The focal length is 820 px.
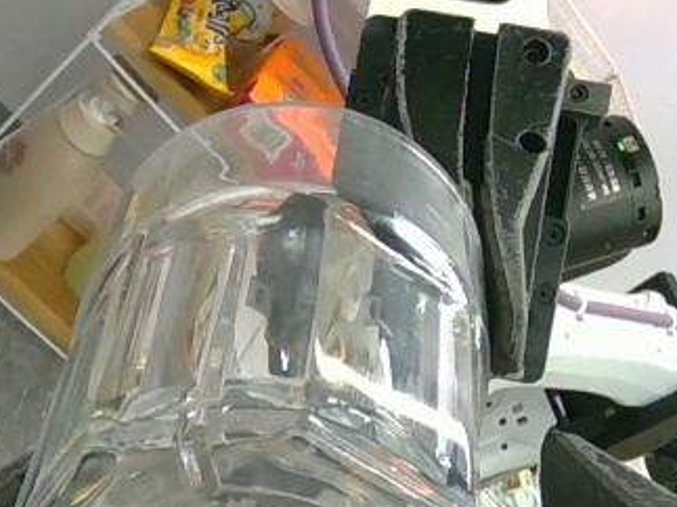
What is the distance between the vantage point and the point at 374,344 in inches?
4.41

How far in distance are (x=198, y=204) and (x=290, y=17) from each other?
0.585 m

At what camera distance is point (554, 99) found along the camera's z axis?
232 millimetres

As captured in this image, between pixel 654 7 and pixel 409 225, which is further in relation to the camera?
pixel 654 7

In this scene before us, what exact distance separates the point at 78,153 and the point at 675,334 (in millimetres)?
450

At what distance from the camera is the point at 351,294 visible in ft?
0.381

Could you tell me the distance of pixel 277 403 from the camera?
0.094 m

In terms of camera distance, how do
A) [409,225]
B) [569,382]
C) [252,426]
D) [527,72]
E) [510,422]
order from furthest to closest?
[510,422]
[569,382]
[527,72]
[409,225]
[252,426]

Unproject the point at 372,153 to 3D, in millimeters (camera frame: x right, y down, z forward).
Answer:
(6, -17, 144)

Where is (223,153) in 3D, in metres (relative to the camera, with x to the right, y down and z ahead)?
(-0.019, -0.016, 0.140)

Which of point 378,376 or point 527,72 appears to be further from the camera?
point 527,72

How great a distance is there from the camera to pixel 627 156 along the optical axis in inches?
12.73

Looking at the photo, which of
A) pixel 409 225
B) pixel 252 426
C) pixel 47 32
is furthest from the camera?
pixel 47 32

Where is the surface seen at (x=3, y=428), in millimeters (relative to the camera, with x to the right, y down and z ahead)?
(-264, 137, 628)

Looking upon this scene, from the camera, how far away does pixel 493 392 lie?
0.602 meters

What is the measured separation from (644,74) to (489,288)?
652 millimetres

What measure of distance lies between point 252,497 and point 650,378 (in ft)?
1.504

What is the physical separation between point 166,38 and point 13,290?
0.851 ft

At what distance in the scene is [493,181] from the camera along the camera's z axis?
0.683 ft

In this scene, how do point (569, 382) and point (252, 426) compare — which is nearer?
point (252, 426)

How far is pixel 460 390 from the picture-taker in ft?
0.397

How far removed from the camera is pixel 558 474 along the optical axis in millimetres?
130
